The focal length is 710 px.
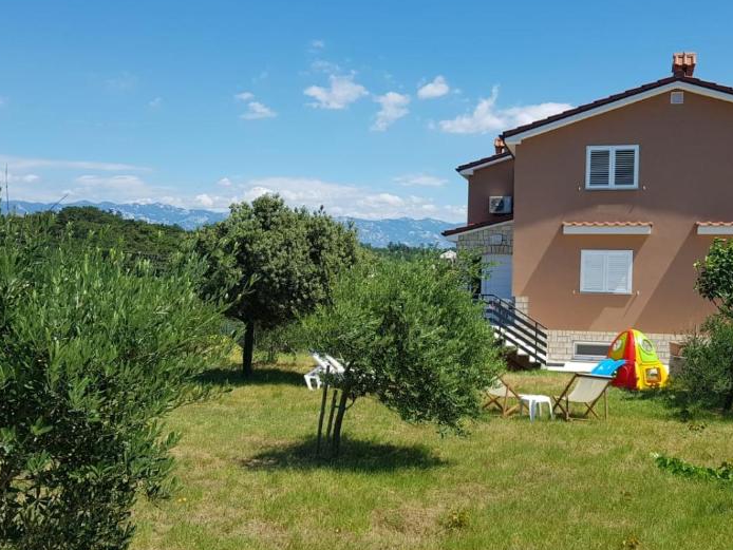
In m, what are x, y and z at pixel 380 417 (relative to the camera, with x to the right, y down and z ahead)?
(0.29, 2.84, 14.11)

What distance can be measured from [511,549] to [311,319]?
4.62 m

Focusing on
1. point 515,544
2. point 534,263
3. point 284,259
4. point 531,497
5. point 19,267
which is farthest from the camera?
point 534,263

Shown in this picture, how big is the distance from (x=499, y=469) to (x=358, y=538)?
3.26 meters

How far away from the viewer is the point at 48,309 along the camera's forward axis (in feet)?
11.4

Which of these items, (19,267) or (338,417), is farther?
(338,417)

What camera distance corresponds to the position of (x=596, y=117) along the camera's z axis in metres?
21.3

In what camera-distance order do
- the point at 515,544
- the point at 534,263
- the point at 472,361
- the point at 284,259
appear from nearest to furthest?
the point at 515,544 → the point at 472,361 → the point at 284,259 → the point at 534,263

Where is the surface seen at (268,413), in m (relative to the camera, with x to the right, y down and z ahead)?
(-1.94, 2.77, 14.33)

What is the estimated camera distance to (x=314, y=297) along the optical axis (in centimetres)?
1831

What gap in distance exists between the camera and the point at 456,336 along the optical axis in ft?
32.6

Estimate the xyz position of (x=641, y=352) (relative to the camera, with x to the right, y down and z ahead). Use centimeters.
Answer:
(688, 193, 1744)

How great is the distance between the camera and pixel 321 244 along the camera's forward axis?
1904cm

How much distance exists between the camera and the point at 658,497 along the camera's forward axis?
8313 millimetres

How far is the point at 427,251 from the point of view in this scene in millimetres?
10693

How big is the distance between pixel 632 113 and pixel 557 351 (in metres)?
7.48

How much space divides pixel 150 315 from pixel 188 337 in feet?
1.00

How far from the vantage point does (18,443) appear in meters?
3.36

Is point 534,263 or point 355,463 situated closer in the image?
point 355,463

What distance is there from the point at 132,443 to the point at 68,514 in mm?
625

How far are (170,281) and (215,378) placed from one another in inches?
637

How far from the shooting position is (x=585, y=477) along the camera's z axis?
9.28m

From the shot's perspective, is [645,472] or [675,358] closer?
[645,472]
